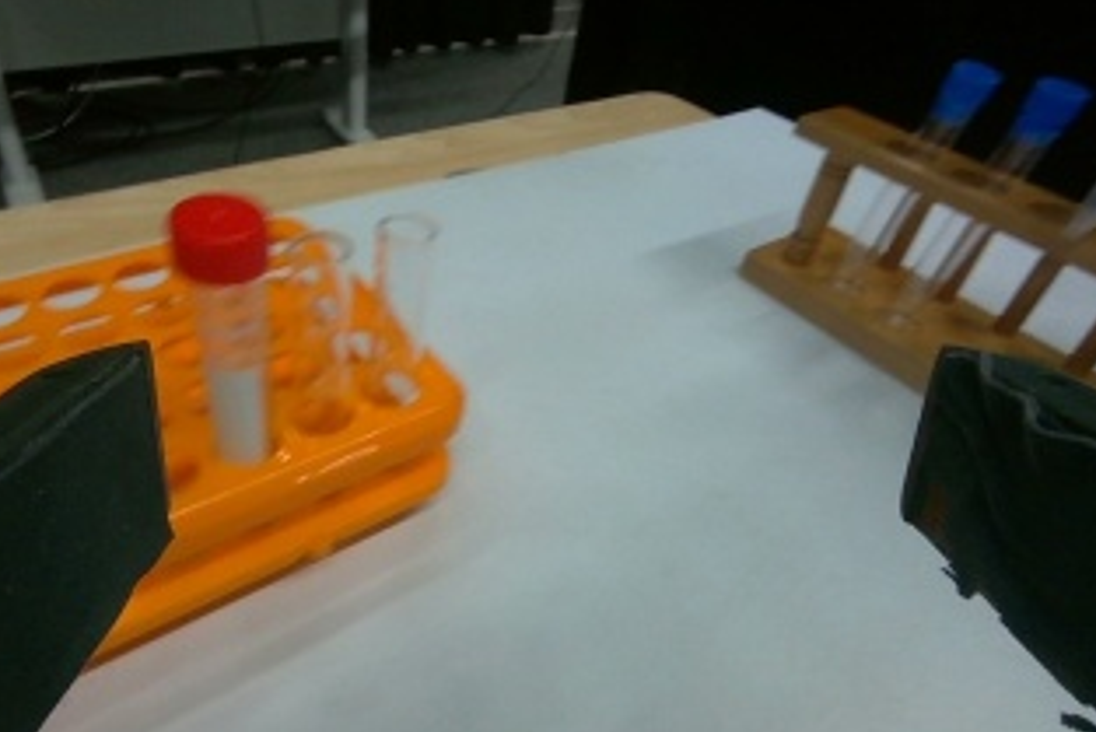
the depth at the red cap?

Around 15.3 centimeters.

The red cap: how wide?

Around 1.8 centimeters.

